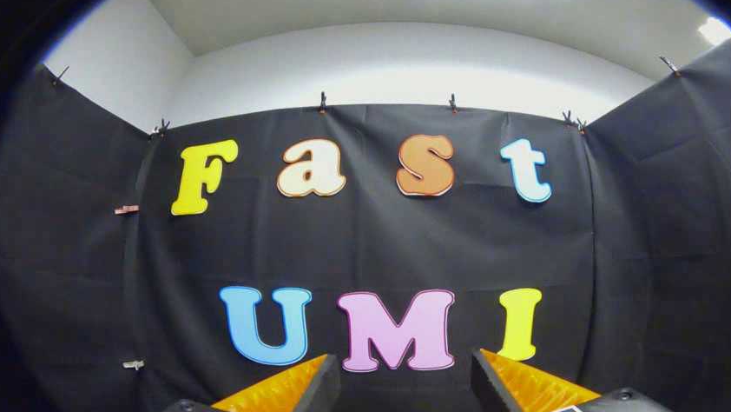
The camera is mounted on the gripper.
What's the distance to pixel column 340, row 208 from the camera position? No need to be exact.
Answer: 36 in
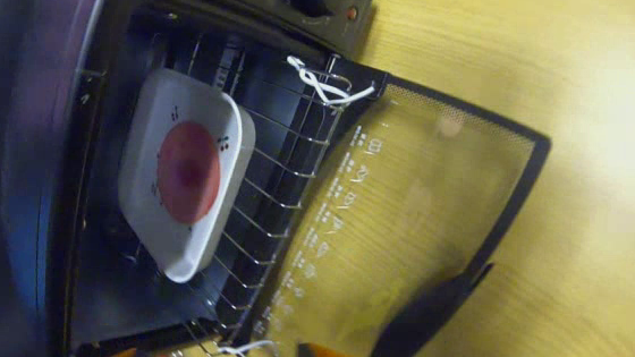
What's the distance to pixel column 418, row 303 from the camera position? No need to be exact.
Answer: 9 in
